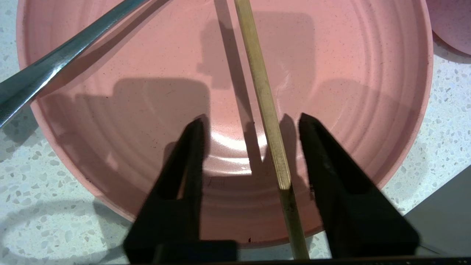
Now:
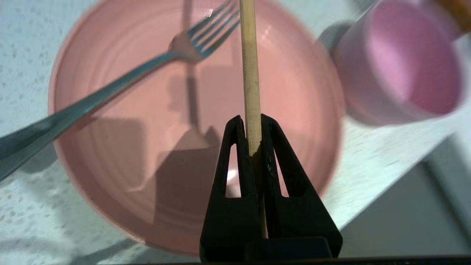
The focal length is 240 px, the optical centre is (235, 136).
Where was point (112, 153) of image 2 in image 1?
[116, 119]
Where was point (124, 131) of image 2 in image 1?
[129, 90]
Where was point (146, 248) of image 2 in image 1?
hidden
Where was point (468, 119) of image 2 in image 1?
out of view
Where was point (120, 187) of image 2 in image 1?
[128, 160]
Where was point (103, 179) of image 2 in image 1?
[106, 151]
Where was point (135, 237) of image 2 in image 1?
hidden
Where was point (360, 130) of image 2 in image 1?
[450, 69]
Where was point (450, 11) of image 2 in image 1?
out of view
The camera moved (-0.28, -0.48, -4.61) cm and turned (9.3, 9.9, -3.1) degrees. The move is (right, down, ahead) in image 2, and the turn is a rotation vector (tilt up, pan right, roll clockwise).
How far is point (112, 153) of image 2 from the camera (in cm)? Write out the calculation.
Match in image 1: (116, 119)
Lens distortion: small
Corrected for the turn = (116, 119) rotated by (-9.3, -9.9, 3.1) degrees = (59, 150)
Disparity in x = 59 - 112 = -53 px
Pixels from centre = 59 - 235 = -176 px
Depth = (focal length * move right - pixels from centre * move ahead) / disparity = (240 * (-0.28) - (-176) * (-4.61)) / (-53) = (-67.2 - 811.36) / (-53) = -878.56 / (-53) = 16.6 cm
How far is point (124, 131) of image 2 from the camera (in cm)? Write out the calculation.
Match in image 1: (129, 90)
Lens distortion: small
Corrected for the turn = (129, 90) rotated by (-9.3, -9.9, 3.1) degrees = (80, 120)
Disparity in x = 80 - 124 = -44 px
Pixels from centre = 80 - 235 = -155 px
Depth = (focal length * move right - pixels from centre * move ahead) / disparity = (240 * (-0.28) - (-155) * (-4.61)) / (-44) = (-67.2 - 714.55) / (-44) = -781.75 / (-44) = 17.8 cm
